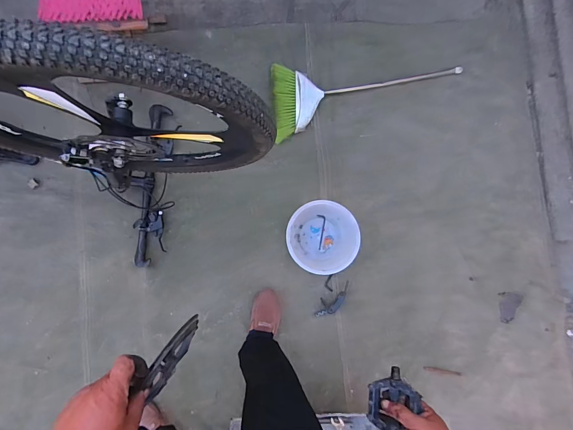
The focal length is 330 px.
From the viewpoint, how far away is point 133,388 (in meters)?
0.404

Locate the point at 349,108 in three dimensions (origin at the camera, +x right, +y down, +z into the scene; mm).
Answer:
(241, -418, 1317)

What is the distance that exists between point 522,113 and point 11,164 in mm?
1935

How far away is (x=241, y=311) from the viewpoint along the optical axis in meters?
1.150

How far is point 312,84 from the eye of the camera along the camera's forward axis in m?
1.253

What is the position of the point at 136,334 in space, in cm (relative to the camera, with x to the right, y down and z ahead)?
(-51.7, 41.1, 109.3)

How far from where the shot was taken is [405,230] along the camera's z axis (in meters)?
1.322

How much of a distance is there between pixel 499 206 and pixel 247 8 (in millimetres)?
1262

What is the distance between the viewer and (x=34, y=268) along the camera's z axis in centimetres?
108.7

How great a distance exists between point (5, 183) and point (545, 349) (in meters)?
2.040

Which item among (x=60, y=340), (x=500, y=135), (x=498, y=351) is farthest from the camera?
(x=500, y=135)

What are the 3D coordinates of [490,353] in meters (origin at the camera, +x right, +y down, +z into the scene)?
(0.736, 0.502, 1.265)

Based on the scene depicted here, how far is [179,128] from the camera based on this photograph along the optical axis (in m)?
1.169

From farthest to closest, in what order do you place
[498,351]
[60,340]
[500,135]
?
[500,135], [498,351], [60,340]

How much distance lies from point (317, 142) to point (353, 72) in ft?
1.113

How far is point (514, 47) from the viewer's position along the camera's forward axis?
1.436 m

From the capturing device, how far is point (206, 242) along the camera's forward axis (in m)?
1.165

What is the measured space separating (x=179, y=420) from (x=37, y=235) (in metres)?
0.807

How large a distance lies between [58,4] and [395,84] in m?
1.166

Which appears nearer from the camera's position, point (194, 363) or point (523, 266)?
point (194, 363)

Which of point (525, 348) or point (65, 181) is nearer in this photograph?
point (65, 181)

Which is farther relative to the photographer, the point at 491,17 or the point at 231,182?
the point at 491,17

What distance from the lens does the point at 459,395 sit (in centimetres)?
129.8
